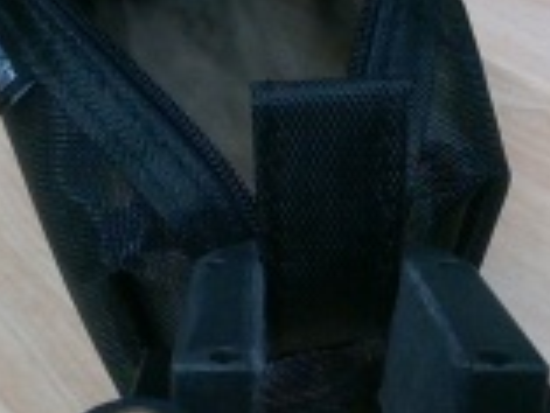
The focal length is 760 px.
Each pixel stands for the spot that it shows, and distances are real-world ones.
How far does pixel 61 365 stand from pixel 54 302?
0.72 inches

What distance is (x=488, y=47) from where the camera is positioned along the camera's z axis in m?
0.249

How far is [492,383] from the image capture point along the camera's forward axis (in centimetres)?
7.2

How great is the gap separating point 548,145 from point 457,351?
153 millimetres

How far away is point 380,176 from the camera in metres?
0.095

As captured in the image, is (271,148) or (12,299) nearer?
(271,148)

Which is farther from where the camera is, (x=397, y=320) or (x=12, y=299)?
(x=12, y=299)

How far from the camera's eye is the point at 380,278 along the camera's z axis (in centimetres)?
10.0

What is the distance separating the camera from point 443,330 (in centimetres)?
8.0

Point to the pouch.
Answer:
(211, 85)

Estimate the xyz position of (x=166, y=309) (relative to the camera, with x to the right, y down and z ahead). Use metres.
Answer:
(-0.016, 0.015, 0.110)

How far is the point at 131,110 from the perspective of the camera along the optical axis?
11.0cm

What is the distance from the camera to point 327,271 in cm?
9.9

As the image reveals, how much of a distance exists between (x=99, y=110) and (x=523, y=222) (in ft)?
0.394

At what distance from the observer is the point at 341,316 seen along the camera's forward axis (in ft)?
0.336

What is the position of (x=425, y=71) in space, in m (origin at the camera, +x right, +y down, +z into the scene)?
(0.023, -0.021, 0.122)
